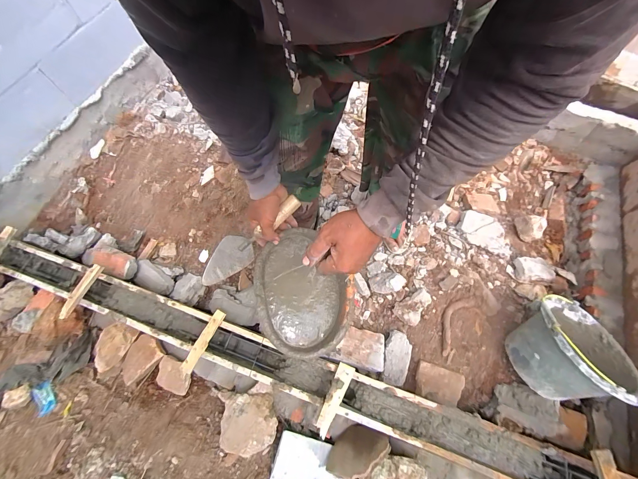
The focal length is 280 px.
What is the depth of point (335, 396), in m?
0.699
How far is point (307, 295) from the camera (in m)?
0.574
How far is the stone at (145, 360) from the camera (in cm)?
94.4
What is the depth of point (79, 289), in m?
0.868
